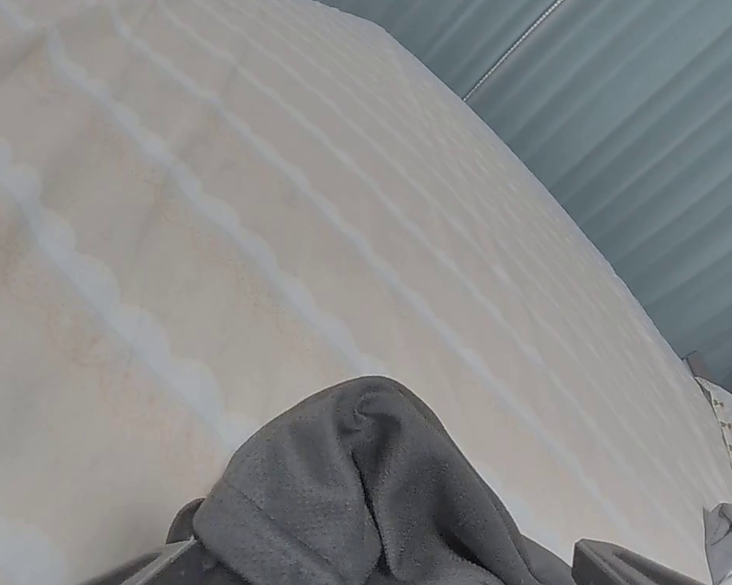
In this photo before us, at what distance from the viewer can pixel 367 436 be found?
0.369 ft

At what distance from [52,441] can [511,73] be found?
1436 mm

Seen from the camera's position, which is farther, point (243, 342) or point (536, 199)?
point (536, 199)

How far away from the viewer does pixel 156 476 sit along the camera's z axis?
4.25 inches

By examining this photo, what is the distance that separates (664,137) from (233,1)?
4.213 ft

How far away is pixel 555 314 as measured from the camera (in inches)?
16.57

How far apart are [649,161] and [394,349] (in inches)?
54.15

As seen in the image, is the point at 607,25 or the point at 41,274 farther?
the point at 607,25

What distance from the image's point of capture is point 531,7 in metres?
1.075

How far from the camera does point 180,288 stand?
155 mm

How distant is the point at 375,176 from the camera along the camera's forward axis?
13.34 inches

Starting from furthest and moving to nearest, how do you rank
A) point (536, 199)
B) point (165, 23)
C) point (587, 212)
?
point (587, 212), point (536, 199), point (165, 23)

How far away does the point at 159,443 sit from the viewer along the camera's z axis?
0.378 feet

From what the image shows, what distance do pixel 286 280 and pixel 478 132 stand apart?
2.675 ft

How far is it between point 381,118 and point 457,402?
362 mm

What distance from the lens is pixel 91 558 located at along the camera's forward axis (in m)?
0.083

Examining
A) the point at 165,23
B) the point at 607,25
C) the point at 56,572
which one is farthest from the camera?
the point at 607,25

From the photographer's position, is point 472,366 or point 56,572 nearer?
point 56,572

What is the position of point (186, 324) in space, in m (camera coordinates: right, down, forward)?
(-0.068, 0.011, 0.147)

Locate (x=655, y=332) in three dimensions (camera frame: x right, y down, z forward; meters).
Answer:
(0.789, 0.088, 0.951)

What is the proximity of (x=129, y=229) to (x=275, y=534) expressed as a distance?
0.446 ft

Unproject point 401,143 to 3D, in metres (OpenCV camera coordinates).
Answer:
(0.038, -0.167, 0.443)

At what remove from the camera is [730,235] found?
43.51 inches
